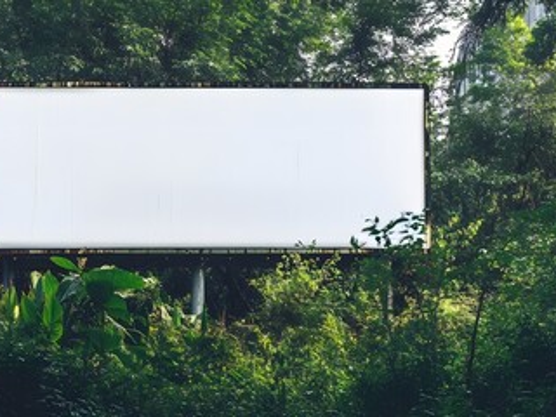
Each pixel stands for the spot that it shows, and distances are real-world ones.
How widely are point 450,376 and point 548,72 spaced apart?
2363 cm

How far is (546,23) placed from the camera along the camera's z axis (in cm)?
3288

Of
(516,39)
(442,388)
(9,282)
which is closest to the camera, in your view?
(442,388)

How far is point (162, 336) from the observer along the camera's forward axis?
51.4 ft

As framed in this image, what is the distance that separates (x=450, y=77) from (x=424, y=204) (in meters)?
11.9

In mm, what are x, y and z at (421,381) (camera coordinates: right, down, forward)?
(1105, 1335, 12784)

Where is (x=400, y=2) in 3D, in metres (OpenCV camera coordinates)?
(3.01, -5.08, 40.77)

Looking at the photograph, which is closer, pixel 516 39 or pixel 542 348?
pixel 542 348

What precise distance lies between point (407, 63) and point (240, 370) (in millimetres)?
27149

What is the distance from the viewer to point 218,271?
35.8 metres

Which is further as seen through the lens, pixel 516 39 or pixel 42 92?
pixel 516 39

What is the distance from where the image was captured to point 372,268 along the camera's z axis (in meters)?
13.8

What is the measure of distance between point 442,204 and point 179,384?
74.3 ft

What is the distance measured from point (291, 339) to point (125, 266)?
14.8 metres

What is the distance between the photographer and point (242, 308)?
117 feet

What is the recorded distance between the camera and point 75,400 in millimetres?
13619

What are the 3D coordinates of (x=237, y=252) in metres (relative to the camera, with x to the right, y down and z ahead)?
(-0.73, 0.79, 29.33)

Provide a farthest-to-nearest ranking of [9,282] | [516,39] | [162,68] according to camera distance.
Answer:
[516,39]
[162,68]
[9,282]

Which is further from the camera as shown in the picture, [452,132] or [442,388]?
[452,132]

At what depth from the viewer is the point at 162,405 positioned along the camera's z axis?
43.9ft

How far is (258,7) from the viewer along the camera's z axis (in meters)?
38.4

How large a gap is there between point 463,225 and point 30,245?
1138 cm

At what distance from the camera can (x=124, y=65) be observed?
3572cm
